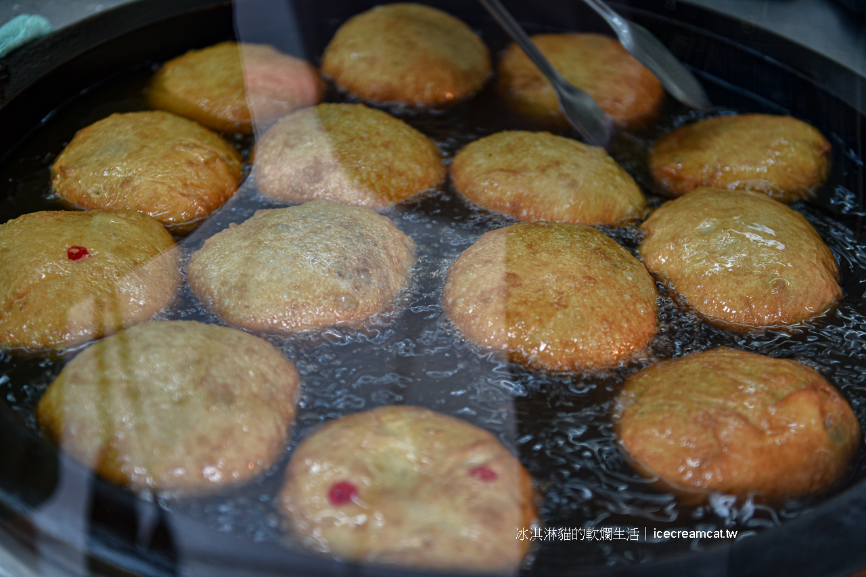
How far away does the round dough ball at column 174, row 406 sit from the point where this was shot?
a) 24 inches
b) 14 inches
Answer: b)
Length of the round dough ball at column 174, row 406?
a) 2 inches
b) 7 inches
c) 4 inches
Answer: c)
